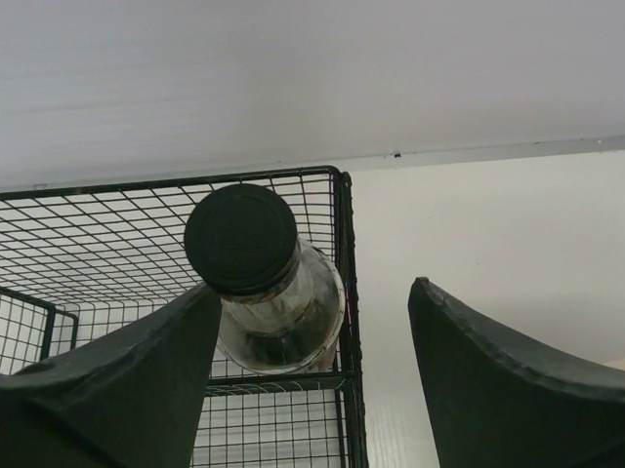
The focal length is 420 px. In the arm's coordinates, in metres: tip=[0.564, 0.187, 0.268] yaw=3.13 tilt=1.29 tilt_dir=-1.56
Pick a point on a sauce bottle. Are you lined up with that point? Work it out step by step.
Sauce bottle: pixel (240, 238)
Going straight down, the gripper lands at: (320, 306)
Offset right in the image ≈ -0.019 m
Offset up in the image ≈ 0.005 m
Image right, in the arm's axes = (cos(yaw), sin(yaw)) = (cos(3.13), sin(3.13)) = (-1.000, 0.012)
Image up, in the arm's axes = (-sin(yaw), cos(yaw)) = (-0.012, -1.000)
Move = offset right * image right + offset up * image up = -0.019 * (-1.000, 0.012) + 0.005 * (-0.012, -1.000) = (0.019, -0.005) m
Goal = tip + move = (0.564, 0.187) + (0.019, -0.005) = (0.583, 0.182) m
Length of the move = sqrt(0.019^2 + (-0.005)^2) = 0.01965 m
Lined up (within 0.02 m)? 0.01965 < 0.02, so yes
